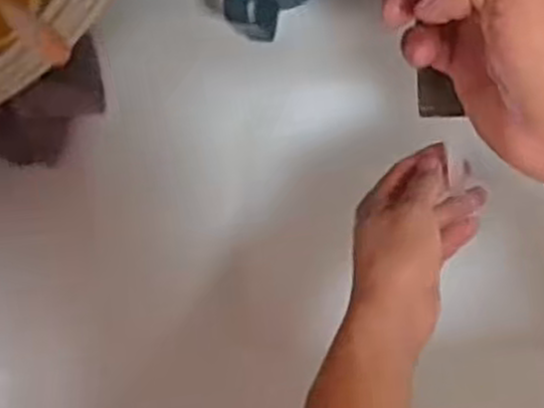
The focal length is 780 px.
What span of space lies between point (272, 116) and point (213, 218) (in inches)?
5.07

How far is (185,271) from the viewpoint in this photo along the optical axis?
0.767 metres

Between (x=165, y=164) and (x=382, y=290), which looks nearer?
(x=382, y=290)

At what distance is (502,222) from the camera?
631 millimetres

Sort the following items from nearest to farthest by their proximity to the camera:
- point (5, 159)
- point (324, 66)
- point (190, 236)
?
point (5, 159)
point (190, 236)
point (324, 66)

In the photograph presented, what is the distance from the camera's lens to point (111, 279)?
0.731 meters

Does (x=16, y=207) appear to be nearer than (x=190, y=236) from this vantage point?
Yes

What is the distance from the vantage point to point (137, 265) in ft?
2.441

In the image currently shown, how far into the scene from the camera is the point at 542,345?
2.047ft

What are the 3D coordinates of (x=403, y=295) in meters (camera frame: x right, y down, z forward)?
(0.082, 0.057, 0.475)

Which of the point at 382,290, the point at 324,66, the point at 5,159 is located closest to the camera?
the point at 382,290

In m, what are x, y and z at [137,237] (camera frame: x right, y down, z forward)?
(-0.121, 0.032, 0.746)

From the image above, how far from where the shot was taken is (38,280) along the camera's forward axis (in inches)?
27.54

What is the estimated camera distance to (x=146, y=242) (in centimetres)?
75.1

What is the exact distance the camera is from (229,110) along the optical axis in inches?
32.41

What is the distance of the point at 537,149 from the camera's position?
332 millimetres

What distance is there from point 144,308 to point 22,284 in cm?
10.9

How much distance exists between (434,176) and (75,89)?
0.295 metres

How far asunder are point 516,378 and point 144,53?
0.478 m

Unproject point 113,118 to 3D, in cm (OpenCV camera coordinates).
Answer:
(-14.7, -8.1, 77.3)

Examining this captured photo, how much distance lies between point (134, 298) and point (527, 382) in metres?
0.361

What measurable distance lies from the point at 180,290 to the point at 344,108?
256 mm

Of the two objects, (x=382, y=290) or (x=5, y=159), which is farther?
(x=5, y=159)
